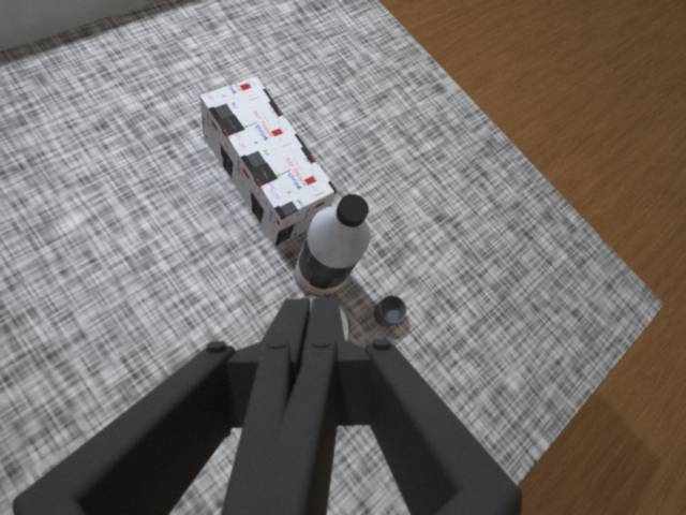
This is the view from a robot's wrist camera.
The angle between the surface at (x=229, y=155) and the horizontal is 90 degrees.
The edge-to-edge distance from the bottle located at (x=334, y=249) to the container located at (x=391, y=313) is 54 mm.
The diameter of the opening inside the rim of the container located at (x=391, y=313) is 35 mm.
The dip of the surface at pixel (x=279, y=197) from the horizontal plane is 0 degrees.
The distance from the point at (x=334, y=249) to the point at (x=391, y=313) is 182 mm.
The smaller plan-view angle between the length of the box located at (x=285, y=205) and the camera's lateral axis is 56 degrees.
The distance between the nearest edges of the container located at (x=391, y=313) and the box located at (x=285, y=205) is 139 mm.
